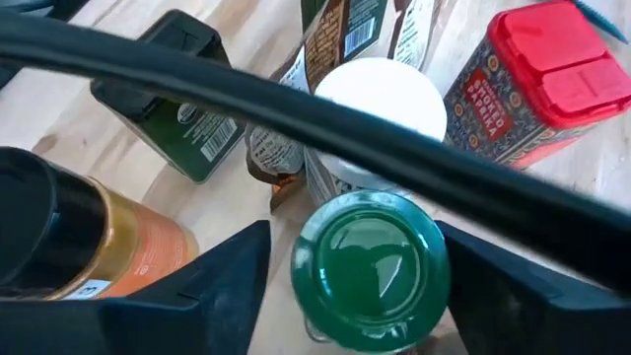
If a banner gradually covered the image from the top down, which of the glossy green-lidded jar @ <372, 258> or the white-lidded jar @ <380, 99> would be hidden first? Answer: the white-lidded jar
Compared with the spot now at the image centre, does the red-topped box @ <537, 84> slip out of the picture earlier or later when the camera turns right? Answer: later
